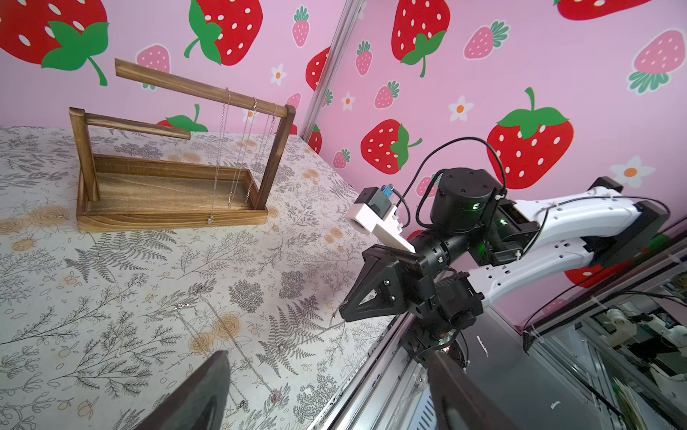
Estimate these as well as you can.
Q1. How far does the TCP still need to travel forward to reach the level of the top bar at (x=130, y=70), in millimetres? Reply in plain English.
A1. In the gripper's forward direction, the gap from the tips to the top bar at (x=130, y=70) measures 264 mm.

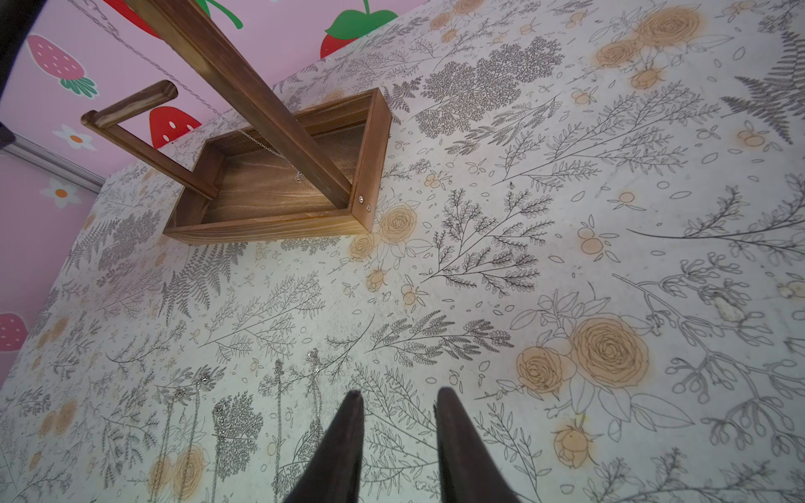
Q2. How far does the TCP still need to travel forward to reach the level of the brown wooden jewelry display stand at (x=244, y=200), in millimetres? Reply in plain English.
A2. In the gripper's forward direction, the gap from the tips to the brown wooden jewelry display stand at (x=244, y=200) measures 272 mm.

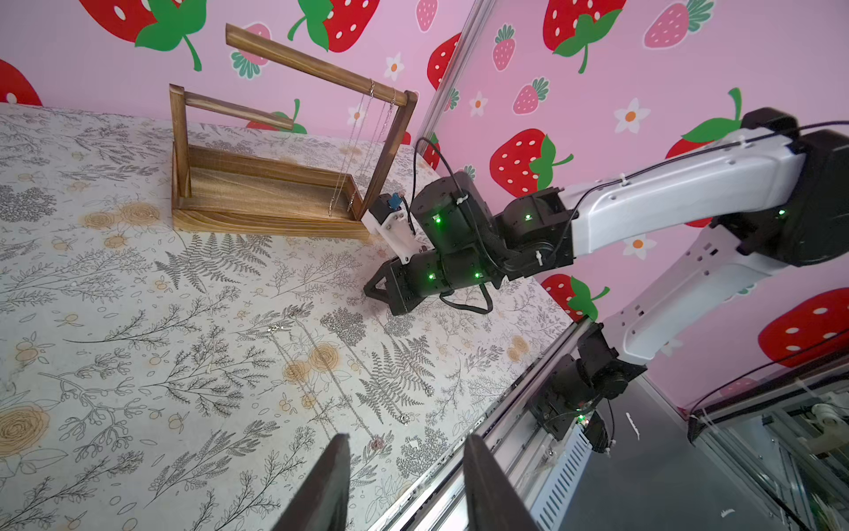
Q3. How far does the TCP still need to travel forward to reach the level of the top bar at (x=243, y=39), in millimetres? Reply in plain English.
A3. In the gripper's forward direction, the gap from the tips to the top bar at (x=243, y=39) measures 304 mm.

